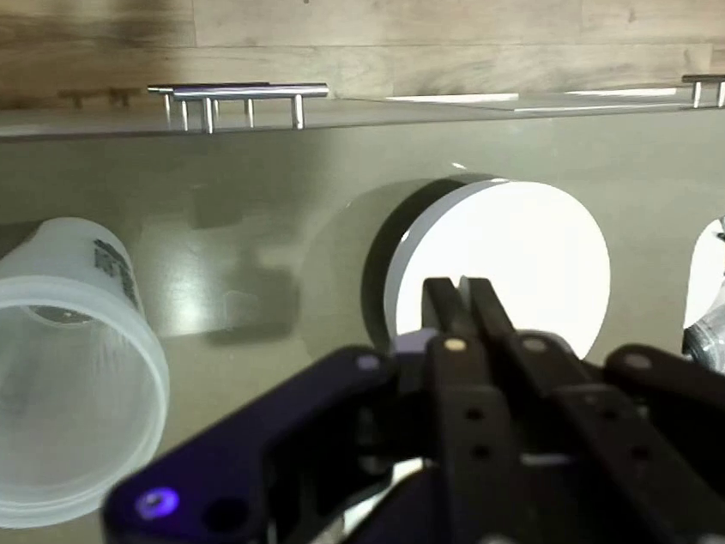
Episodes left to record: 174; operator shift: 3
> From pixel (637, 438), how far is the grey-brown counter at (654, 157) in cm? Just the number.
49.1
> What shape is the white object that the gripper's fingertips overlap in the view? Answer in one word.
Round
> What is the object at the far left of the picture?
a translucent plastic cup
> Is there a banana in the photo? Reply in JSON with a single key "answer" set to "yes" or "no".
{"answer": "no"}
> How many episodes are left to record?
174 episodes
